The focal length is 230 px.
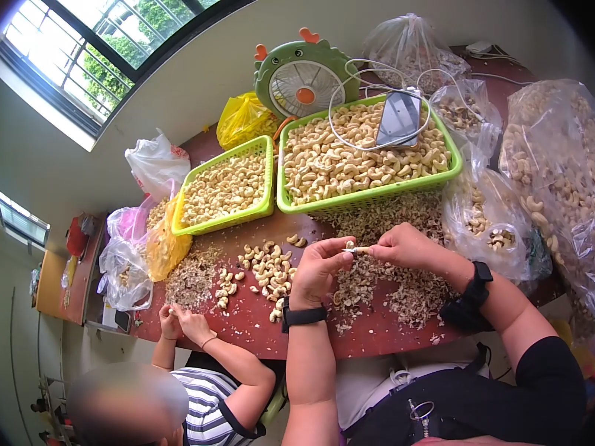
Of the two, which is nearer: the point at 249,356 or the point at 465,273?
the point at 465,273

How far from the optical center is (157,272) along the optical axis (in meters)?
0.594

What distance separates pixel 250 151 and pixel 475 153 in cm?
53.5

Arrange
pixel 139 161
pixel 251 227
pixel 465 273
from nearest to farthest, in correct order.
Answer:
1. pixel 465 273
2. pixel 251 227
3. pixel 139 161

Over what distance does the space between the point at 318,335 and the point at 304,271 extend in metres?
0.106

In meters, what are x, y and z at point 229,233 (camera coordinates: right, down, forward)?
(-0.179, 0.027, 0.587)

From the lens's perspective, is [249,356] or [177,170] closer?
[249,356]

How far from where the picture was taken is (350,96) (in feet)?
1.538

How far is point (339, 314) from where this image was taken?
379 mm

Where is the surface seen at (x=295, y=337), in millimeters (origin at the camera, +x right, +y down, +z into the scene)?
(-2, 183, 334)

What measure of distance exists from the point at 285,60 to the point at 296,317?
52.1cm

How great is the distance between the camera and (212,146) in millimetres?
902

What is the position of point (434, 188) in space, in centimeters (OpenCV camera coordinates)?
(25.5, -6.7, 36.9)

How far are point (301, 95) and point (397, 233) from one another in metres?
0.385

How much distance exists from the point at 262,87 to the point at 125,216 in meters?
0.789

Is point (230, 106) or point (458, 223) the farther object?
point (230, 106)

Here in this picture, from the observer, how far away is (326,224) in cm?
47.3

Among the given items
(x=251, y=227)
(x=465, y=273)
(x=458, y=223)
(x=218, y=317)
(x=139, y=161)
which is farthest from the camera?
(x=139, y=161)

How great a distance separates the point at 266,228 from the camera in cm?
54.0

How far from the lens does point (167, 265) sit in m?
0.590

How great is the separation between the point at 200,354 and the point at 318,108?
29.26 inches

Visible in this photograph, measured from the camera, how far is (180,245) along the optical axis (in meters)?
0.612

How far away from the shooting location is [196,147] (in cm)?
94.1
